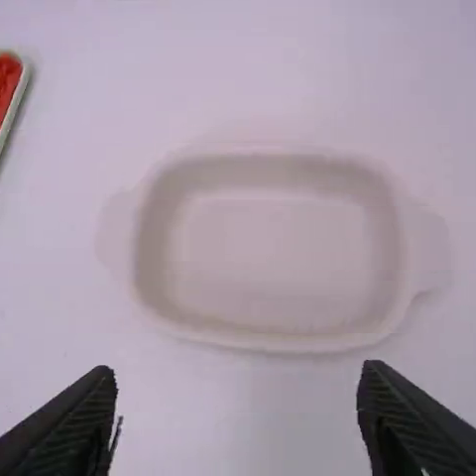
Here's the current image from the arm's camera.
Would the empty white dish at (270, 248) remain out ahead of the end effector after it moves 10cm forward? Yep
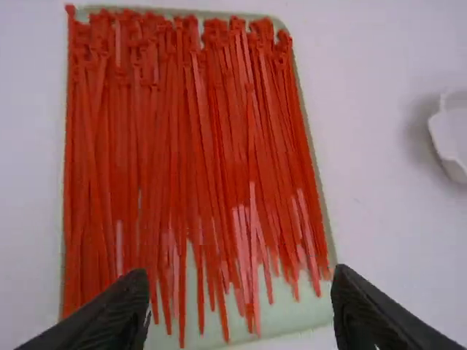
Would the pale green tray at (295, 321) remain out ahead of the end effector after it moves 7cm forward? Yep
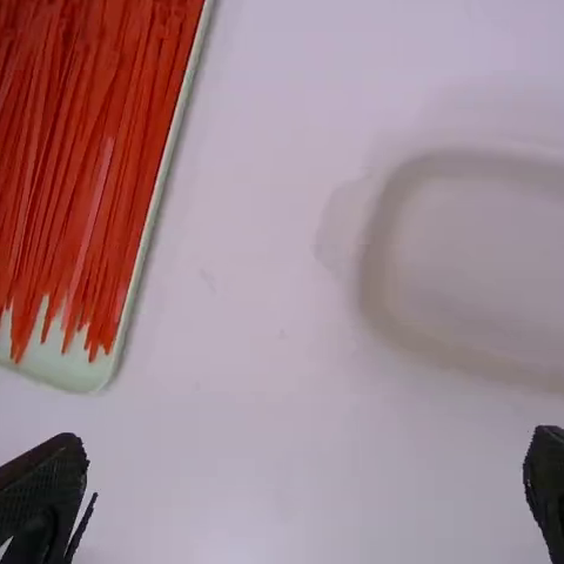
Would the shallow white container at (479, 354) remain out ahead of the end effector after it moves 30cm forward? Nope
